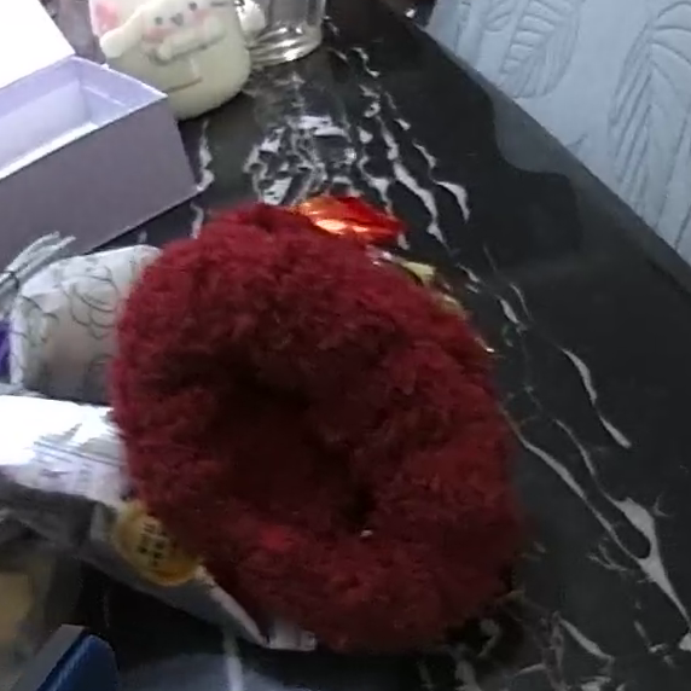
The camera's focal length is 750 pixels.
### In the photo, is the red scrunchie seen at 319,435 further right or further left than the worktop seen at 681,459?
left

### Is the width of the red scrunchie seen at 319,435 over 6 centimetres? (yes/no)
yes

